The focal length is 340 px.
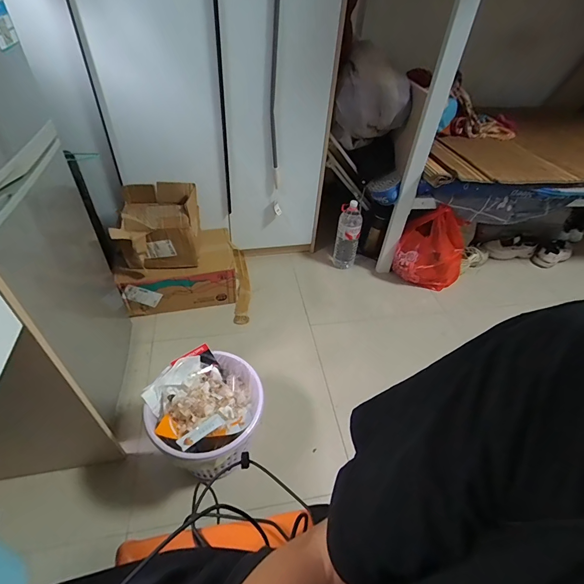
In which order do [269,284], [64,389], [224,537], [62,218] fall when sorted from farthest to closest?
[269,284] → [62,218] → [64,389] → [224,537]

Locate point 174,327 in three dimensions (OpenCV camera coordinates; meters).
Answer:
(-0.456, 0.136, 1.323)

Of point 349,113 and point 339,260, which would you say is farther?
point 339,260

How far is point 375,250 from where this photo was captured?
5.618 ft

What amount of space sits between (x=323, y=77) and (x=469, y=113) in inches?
34.22

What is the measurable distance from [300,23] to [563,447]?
4.226 feet

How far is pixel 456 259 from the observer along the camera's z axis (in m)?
1.625

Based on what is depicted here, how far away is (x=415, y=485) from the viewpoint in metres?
0.231

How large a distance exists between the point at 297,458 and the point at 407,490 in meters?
0.844

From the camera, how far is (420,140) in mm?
1193

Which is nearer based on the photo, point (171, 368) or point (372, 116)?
point (171, 368)

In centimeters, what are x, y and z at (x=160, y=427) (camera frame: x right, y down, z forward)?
(-30.6, 31.6, 79.6)

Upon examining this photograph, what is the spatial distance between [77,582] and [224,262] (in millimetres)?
1060

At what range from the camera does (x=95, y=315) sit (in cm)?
115.1

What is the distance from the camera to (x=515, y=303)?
1622 mm

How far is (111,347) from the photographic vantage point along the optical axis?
45.49 inches

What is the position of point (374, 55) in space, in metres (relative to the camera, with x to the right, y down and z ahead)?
(0.278, -0.798, 1.155)

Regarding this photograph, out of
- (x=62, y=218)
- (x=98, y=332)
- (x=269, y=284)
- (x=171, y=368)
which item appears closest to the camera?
(x=171, y=368)

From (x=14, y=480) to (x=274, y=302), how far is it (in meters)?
0.980

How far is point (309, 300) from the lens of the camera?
148.6 cm

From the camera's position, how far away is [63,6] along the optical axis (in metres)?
0.910

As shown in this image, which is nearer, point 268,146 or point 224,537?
point 224,537

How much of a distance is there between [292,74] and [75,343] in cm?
113.8
